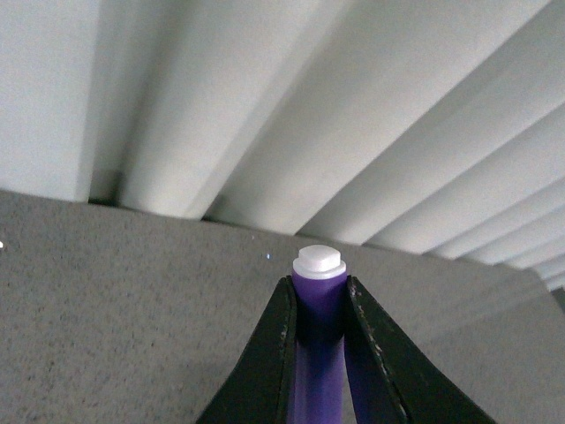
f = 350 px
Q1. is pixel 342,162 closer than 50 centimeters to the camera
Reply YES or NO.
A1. YES

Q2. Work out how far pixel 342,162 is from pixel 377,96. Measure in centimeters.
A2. Somewhere around 8.5 centimeters.

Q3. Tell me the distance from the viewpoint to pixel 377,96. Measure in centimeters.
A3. The depth is 33.0 centimeters.

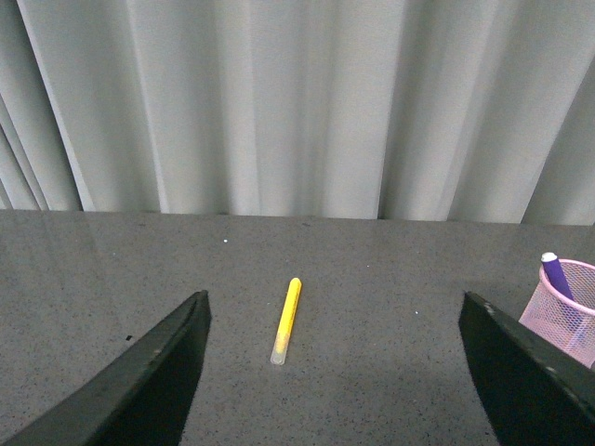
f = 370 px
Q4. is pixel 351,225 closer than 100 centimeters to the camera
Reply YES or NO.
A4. YES

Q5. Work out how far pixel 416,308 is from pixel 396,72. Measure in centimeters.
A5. Somewhere around 33.2 centimeters.

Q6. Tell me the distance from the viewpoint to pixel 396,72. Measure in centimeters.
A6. The depth is 53.0 centimeters.

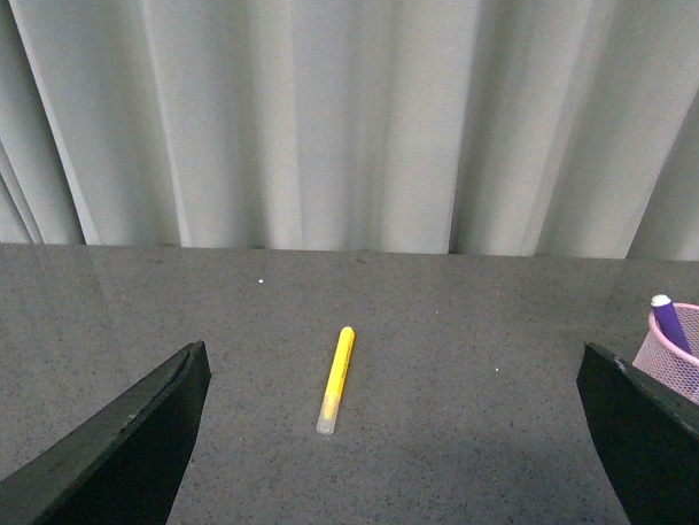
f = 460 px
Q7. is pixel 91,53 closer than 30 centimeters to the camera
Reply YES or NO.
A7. NO

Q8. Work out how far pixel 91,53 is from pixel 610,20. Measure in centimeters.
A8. Somewhere around 60.7 centimeters.

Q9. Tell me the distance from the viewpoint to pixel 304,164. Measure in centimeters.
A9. The depth is 59.3 centimeters.

